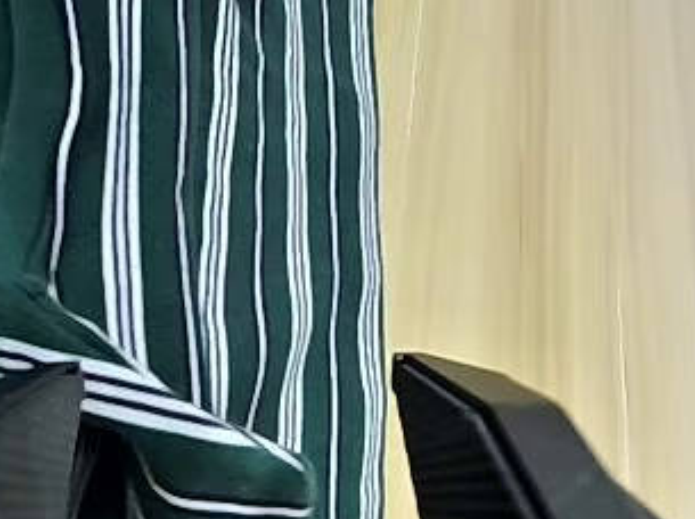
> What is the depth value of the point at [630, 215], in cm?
Around 41.6 cm
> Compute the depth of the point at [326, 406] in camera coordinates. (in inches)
Around 8.2 in
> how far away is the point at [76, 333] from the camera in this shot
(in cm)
Around 11.9 cm
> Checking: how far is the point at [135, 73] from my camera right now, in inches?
Around 6.7 in
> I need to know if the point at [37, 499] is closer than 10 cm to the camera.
Yes
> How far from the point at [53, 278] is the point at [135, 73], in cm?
Around 5.9 cm
